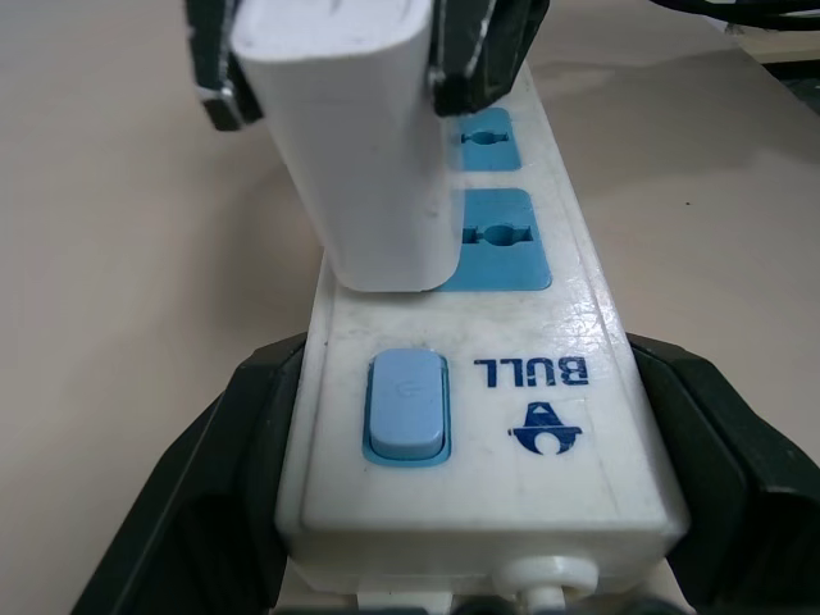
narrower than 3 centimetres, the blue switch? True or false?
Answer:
true
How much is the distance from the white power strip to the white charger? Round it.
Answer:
4 centimetres
